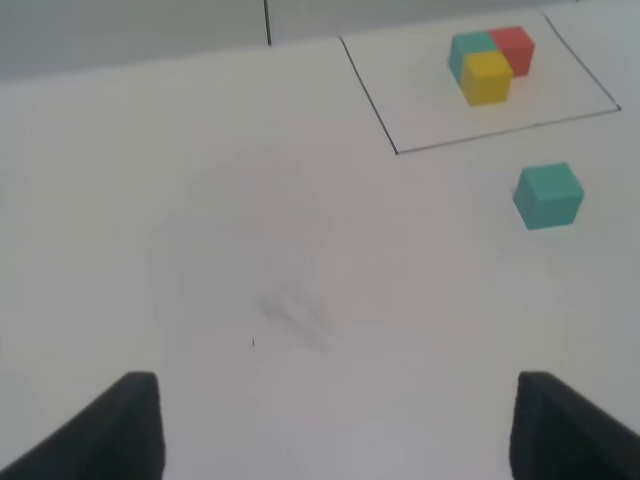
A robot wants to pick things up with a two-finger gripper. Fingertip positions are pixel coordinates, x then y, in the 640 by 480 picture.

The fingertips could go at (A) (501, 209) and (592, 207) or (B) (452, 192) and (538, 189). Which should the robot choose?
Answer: A

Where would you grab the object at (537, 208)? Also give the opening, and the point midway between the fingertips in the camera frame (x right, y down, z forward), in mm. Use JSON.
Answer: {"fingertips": [[499, 204], [587, 201]], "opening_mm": 79, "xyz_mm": [197, -37, 551]}

